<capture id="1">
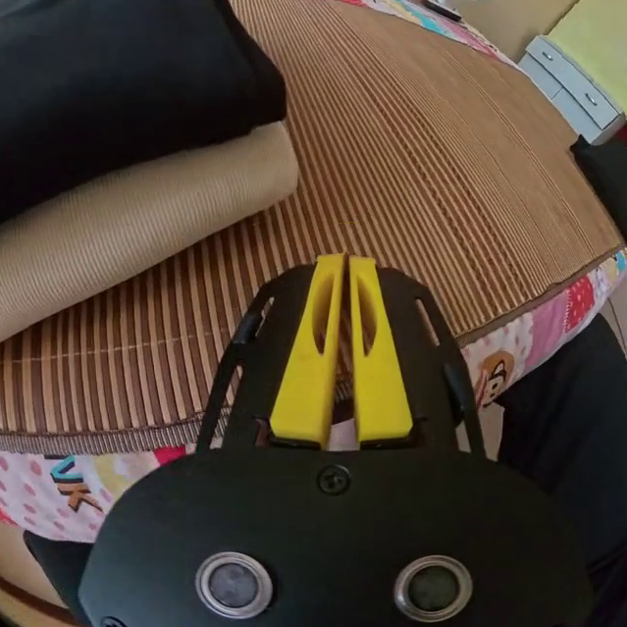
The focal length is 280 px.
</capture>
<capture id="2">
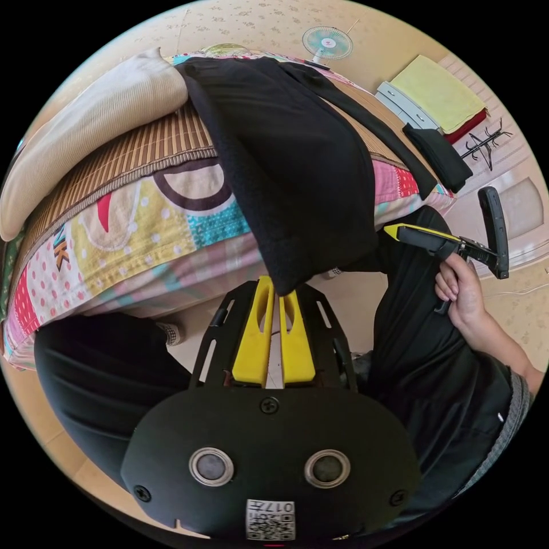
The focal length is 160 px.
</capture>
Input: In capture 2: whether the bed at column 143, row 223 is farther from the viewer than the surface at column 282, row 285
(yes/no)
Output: Yes.
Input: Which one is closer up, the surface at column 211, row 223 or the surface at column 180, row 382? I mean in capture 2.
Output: The surface at column 211, row 223, by the look of it.
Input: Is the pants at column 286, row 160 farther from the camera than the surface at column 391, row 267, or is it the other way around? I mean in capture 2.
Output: The surface at column 391, row 267, by depth.
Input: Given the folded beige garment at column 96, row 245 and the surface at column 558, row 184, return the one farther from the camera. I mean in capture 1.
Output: Farther: the surface at column 558, row 184
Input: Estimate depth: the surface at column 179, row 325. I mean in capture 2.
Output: The camera is 69 cm from the surface at column 179, row 325.
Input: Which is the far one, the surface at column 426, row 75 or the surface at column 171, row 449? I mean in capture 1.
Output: the surface at column 426, row 75
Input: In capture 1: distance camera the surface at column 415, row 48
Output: It's about 43 cm away.
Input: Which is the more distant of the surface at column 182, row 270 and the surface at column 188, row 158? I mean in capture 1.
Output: the surface at column 182, row 270
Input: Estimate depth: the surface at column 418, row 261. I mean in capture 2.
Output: Roughly 28 cm from the viewpoint.
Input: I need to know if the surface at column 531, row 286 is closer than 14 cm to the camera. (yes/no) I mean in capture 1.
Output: No.
